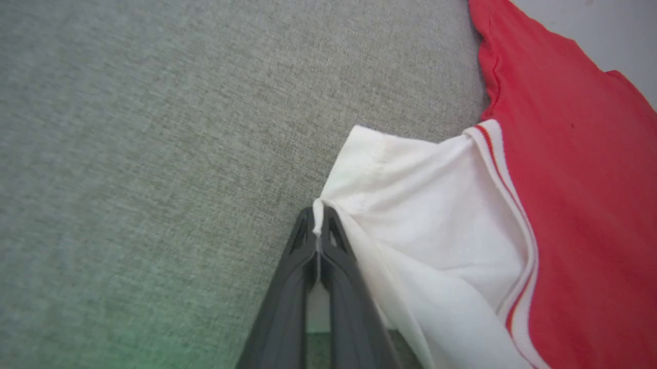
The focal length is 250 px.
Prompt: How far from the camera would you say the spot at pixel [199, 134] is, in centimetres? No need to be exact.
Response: ~9 centimetres.

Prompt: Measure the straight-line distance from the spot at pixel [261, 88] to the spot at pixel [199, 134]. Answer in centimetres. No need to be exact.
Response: ~3 centimetres.

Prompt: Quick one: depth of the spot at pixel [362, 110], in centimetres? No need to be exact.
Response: ~11 centimetres.

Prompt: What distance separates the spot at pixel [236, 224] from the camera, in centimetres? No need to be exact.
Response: ~9 centimetres.

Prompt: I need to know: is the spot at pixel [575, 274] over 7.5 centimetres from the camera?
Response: Yep.

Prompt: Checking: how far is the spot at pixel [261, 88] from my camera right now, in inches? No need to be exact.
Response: ~4 inches.

